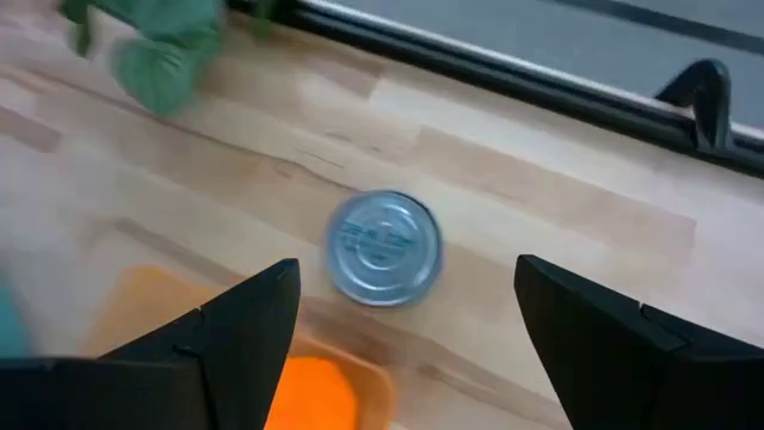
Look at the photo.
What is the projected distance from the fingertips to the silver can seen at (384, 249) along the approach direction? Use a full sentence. The fingertips would come level with the silver can seen at (384, 249) after a forward move of 0.146 meters.
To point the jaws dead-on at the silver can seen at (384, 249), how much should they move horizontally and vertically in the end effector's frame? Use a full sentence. To line the gripper up with the silver can seen at (384, 249) in its own frame, it should move 0.008 meters left and 0.060 meters down.
